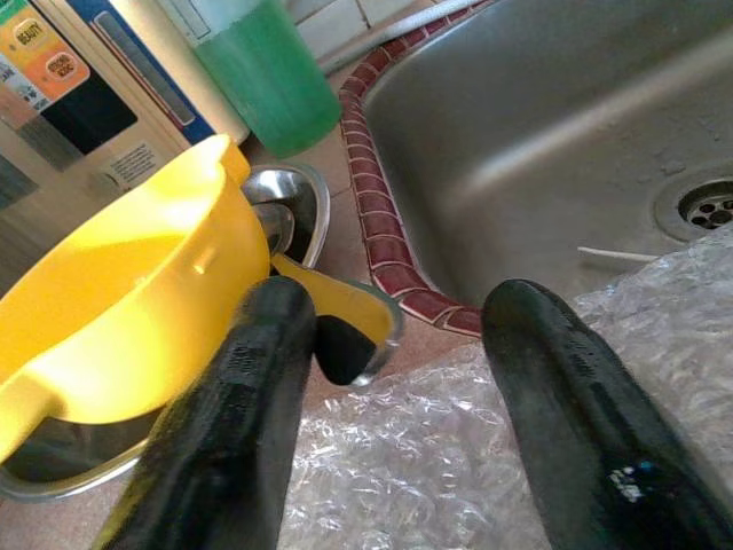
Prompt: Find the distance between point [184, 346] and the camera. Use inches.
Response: Roughly 5.3 inches.

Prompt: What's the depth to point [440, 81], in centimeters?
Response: Roughly 36.5 centimeters.

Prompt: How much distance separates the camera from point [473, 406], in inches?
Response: Roughly 3.9 inches.

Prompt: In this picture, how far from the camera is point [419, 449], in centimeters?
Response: Roughly 9.9 centimeters.

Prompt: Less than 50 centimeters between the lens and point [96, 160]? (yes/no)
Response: Yes.

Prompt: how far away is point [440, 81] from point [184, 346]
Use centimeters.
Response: Roughly 31.0 centimeters.

